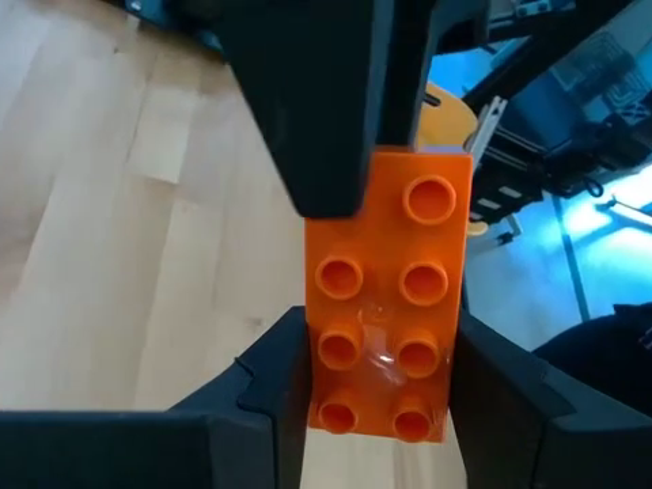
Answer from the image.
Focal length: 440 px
**Question:** If you measured the orange block located at 383,257 with a tape, what would you get along its longest side? [cm] Just the number.
**Answer:** 6.0

**Question:** How far should the jaws open to grab the orange block located at 383,257? [cm] Just the number.
**Answer:** 3.0

